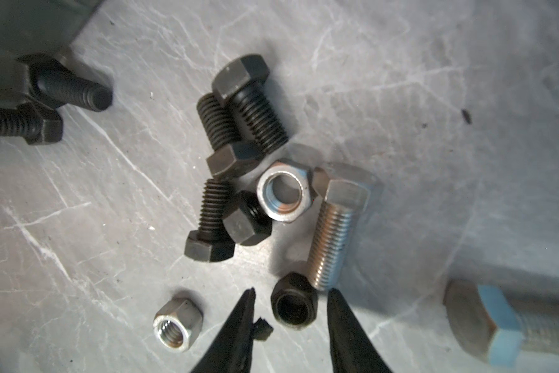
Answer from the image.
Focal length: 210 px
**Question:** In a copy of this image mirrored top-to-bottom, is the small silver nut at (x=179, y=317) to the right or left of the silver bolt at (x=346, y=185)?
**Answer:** left

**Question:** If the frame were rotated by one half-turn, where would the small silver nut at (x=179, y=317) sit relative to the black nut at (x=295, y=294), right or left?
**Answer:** right

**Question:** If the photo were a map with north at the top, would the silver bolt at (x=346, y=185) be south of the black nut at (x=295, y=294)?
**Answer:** no

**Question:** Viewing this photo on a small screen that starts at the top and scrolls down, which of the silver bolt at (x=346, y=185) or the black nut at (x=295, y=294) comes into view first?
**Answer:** the silver bolt

